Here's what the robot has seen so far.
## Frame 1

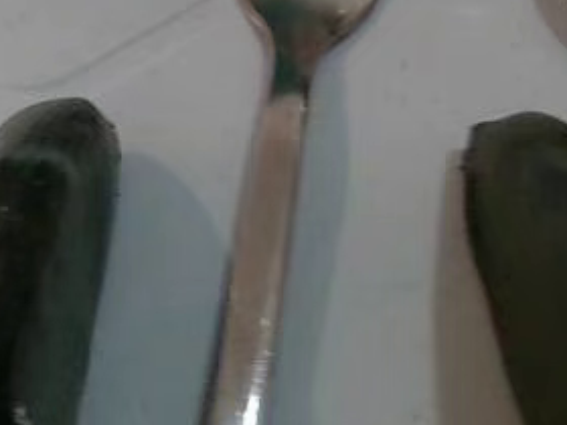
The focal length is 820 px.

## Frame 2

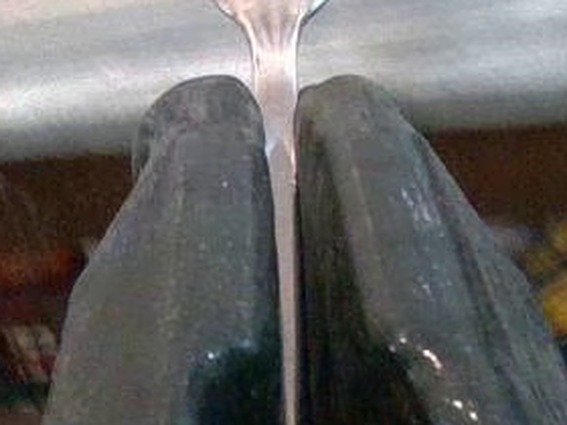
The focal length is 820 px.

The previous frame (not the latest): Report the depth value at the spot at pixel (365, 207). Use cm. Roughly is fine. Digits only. 11
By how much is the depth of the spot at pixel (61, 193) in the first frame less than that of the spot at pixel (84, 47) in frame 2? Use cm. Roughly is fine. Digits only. 27
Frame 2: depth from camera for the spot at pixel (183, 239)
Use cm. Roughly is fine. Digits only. 7
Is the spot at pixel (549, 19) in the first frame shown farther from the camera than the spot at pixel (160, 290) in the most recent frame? yep
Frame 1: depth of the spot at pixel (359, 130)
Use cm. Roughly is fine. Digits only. 11
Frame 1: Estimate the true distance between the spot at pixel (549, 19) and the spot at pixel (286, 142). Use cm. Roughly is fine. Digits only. 5
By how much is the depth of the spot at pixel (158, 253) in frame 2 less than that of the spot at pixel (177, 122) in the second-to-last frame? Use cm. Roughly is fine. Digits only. 5
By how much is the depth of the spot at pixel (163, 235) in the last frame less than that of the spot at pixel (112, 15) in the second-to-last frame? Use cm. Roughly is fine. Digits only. 5
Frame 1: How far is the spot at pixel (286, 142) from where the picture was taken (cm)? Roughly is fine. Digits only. 11
